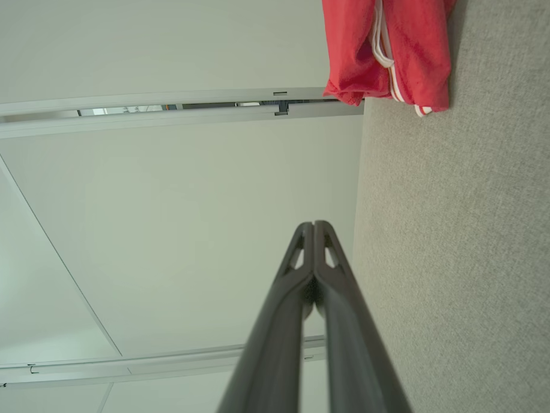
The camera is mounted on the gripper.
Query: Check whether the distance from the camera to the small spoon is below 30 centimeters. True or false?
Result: no small spoon in this image
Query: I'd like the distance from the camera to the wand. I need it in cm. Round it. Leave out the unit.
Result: can't see any wand
